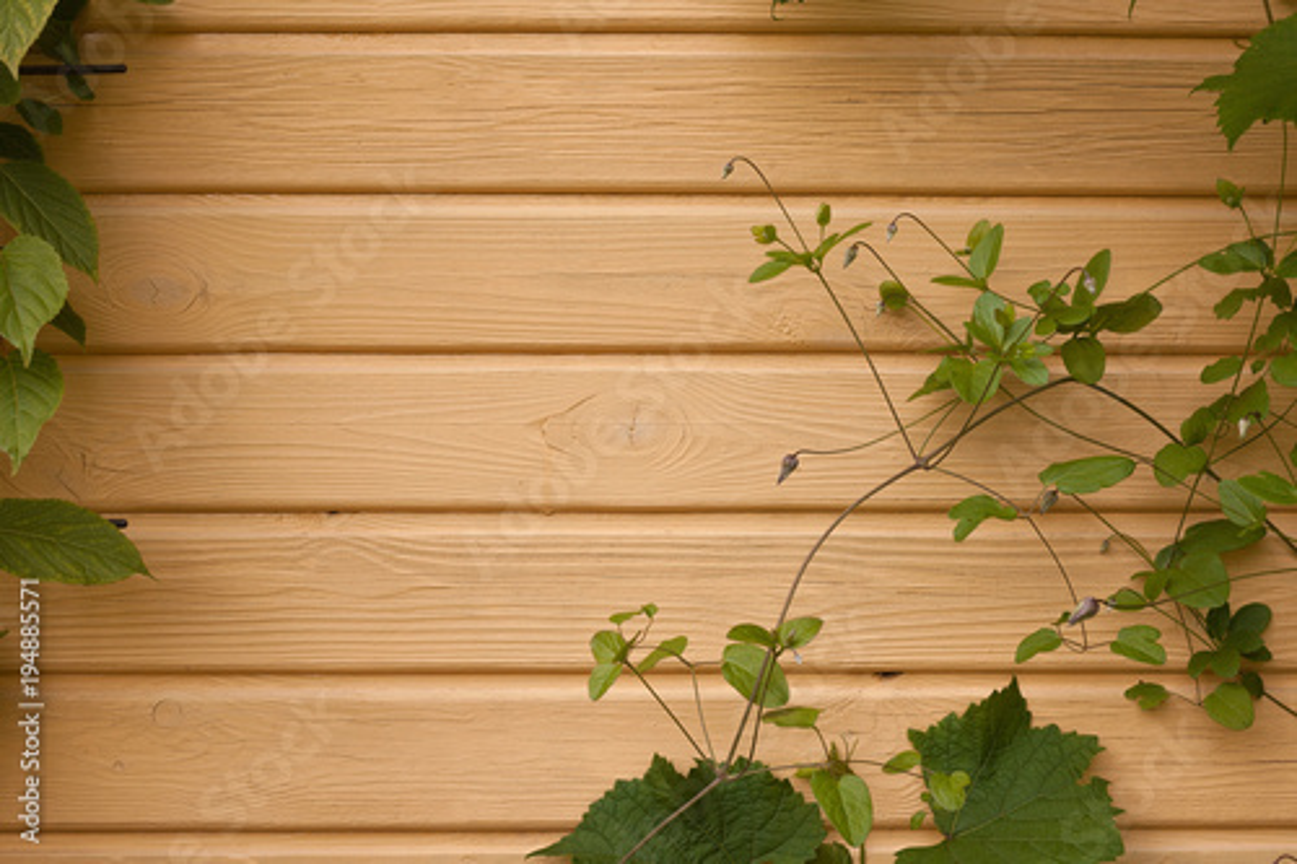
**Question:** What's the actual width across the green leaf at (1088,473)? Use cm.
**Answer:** About 2.5 centimeters, judging by the image.

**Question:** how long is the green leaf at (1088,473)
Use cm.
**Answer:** It measures roughly 7.5 centimeters.

